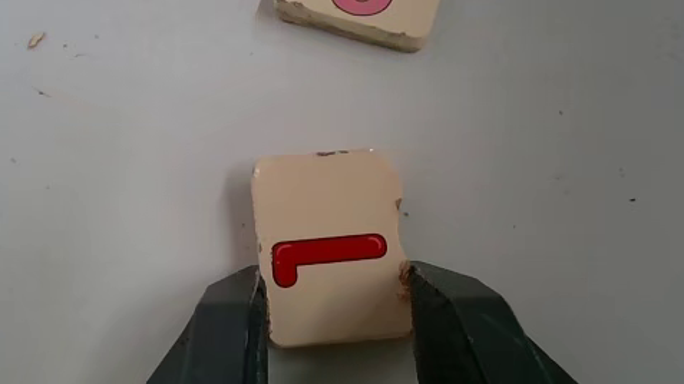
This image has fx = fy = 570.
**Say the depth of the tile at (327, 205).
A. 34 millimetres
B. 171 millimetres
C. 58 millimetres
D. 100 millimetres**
D

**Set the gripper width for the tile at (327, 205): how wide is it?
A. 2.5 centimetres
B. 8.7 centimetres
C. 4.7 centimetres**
A

